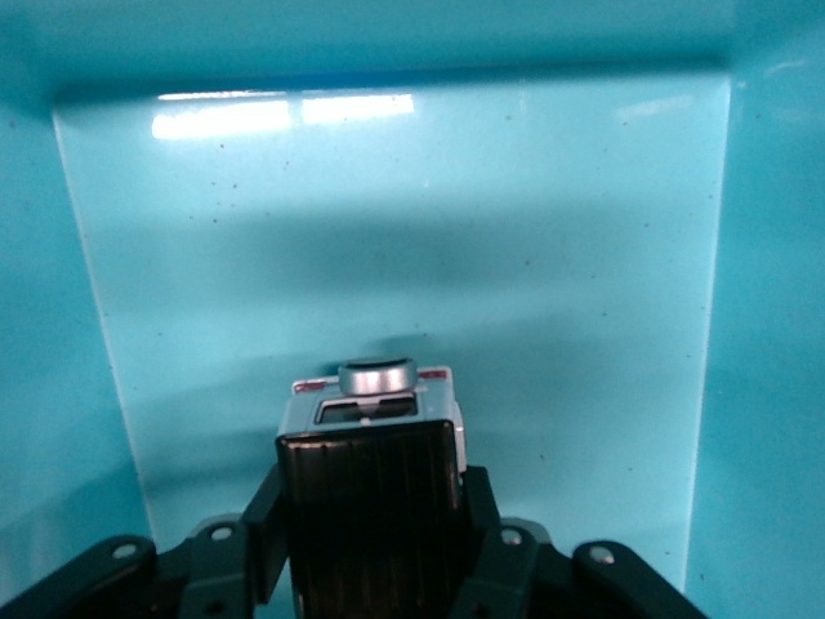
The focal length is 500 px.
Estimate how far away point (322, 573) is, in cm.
13.4
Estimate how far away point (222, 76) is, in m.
0.146
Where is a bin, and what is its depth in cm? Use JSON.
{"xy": [557, 200], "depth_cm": 17.3}
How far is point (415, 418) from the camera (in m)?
0.135
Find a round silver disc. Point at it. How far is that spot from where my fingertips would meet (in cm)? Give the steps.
Where the fingertips would meet: pixel (382, 493), depth ≈ 16.4 cm
Round silver disc: pixel (365, 377), depth ≈ 14.7 cm
Forward = object depth − fingertip depth = 14.7 − 16.4 = -1.7 cm
Right of the fingertips ≈ -0.4 cm
Down from the fingertips ≈ -4.1 cm
Total distance = √(forward² + right² + down²) = √((-1.7)² + (-0.4)² + (-4.1)²) = 4.5 cm
